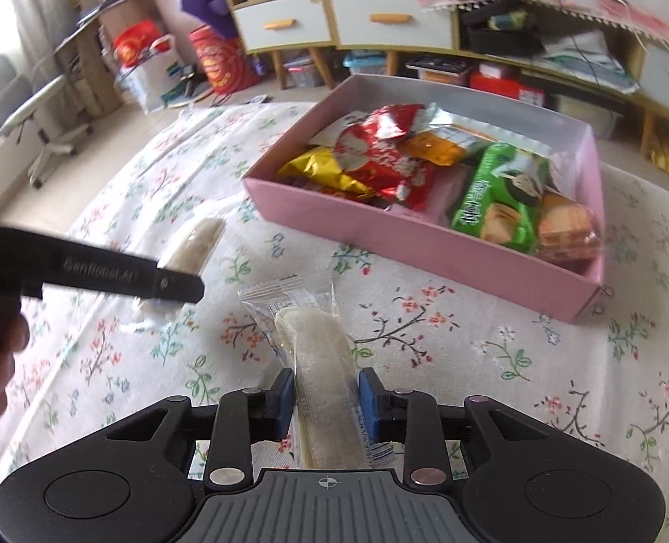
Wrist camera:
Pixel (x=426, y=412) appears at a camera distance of 79 mm.
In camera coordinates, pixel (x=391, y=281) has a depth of 221 mm.
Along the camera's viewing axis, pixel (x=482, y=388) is 169 mm out.
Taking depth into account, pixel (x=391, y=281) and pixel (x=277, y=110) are 286 mm apart.
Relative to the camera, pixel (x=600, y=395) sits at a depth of 148 mm.
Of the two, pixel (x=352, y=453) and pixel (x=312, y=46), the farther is pixel (x=312, y=46).
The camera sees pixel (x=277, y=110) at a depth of 388 mm.
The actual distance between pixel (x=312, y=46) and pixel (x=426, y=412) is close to 1195 mm.
